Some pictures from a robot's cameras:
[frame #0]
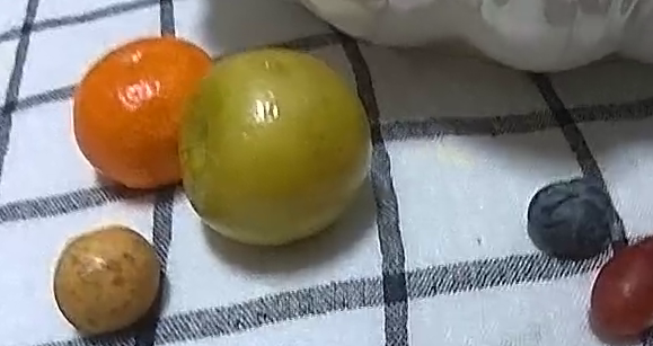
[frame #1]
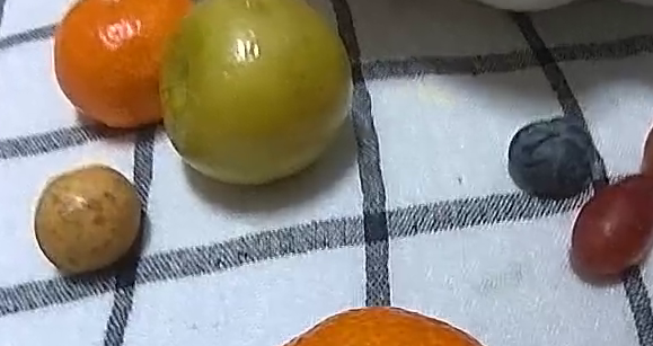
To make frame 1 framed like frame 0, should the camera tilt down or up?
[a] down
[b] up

b

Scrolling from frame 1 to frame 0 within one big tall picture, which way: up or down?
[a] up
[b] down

a

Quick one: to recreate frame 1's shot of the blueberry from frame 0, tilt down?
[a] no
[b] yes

b

